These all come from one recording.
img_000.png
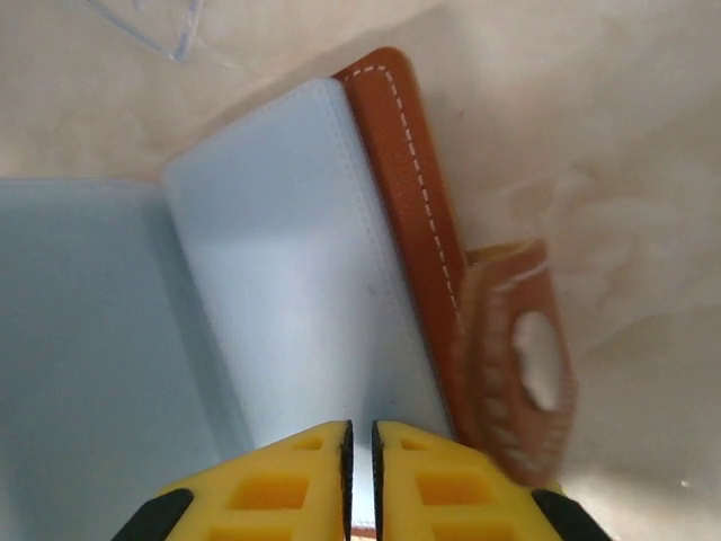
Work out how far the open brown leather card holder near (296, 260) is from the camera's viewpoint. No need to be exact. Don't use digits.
ten centimetres
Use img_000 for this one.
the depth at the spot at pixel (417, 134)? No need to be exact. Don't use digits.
nine centimetres
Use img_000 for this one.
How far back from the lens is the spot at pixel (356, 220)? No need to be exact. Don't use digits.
nine centimetres
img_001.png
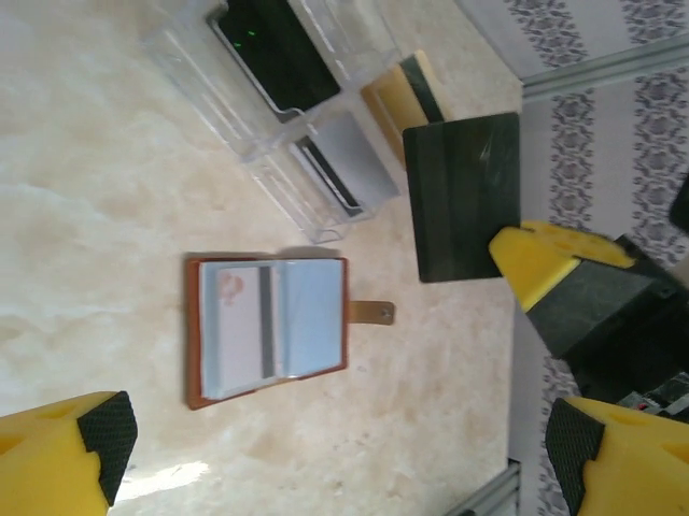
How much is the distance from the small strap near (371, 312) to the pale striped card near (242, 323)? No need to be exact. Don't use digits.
thirteen centimetres
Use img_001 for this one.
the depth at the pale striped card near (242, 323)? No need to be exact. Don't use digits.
thirty-one centimetres
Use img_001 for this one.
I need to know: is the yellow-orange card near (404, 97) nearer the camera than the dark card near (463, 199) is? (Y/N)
N
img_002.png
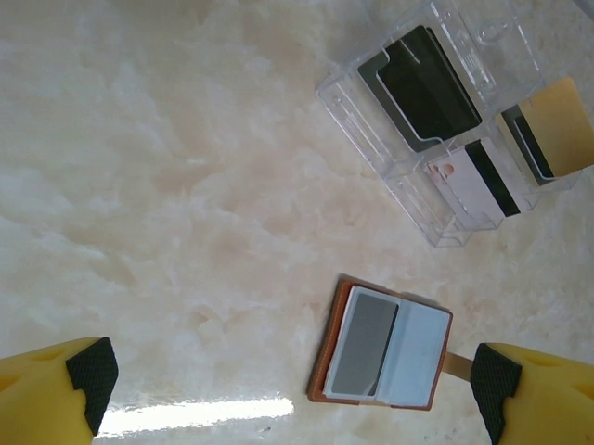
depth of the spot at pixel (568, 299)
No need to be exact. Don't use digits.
fifty-two centimetres
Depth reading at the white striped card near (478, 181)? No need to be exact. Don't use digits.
thirty-one centimetres
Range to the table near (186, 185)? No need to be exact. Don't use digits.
twenty-four centimetres
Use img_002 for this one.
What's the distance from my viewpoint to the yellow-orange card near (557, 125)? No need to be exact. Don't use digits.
twenty-nine centimetres
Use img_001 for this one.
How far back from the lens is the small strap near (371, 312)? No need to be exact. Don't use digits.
thirty-nine centimetres
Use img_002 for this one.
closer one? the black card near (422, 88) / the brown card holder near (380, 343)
the black card
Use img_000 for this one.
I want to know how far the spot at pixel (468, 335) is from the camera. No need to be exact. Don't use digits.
eight centimetres
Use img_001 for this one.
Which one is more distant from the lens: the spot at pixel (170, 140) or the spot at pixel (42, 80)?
the spot at pixel (170, 140)
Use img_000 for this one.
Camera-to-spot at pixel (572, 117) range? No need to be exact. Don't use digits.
nine centimetres
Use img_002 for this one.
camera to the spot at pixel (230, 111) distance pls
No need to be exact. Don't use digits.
twenty-six centimetres
